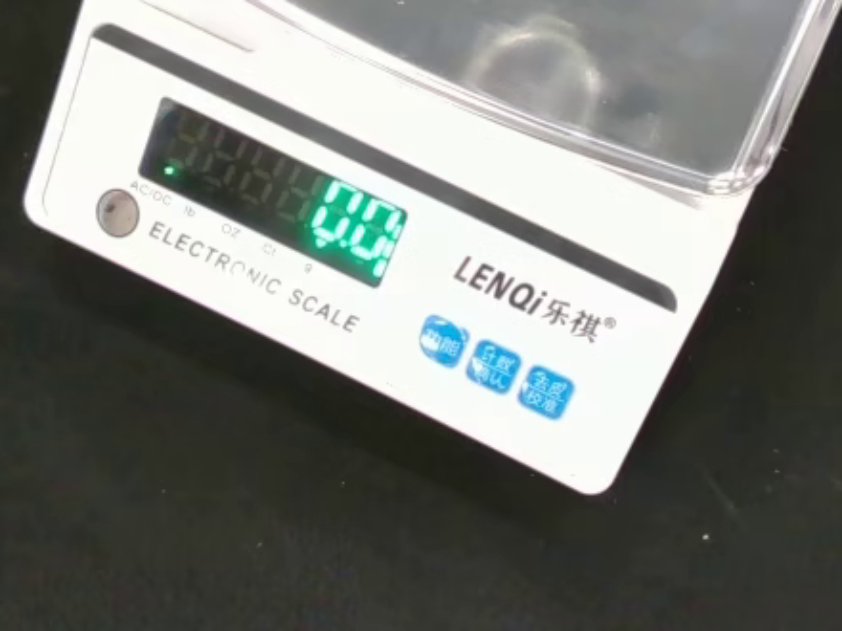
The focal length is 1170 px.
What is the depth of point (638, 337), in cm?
31.6
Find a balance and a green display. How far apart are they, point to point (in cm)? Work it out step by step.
Balance: at (464, 0), depth ≈ 31.1 cm
Green display: at (203, 161), depth ≈ 33.1 cm
Difference across the image ≈ 8.5 cm
Depth difference = 33.1 − 31.1 = 2.0 cm
Straight-line distance = √(difference across the image² + depth difference²) = √(8.5² + 2.0²) = 8.7 cm
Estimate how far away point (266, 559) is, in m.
0.347
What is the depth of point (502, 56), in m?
0.308
